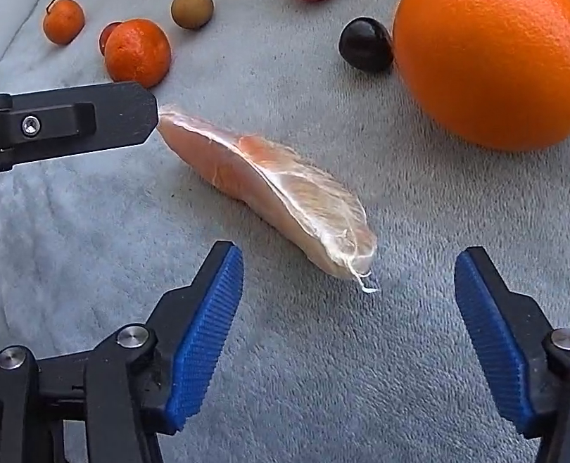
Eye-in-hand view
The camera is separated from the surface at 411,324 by 14.4cm.
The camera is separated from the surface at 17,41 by 34.9cm.
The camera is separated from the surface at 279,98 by 19.3cm.
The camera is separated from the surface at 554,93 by 10.0cm.
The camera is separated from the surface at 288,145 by 18.4cm.
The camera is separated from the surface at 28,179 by 26.1cm.
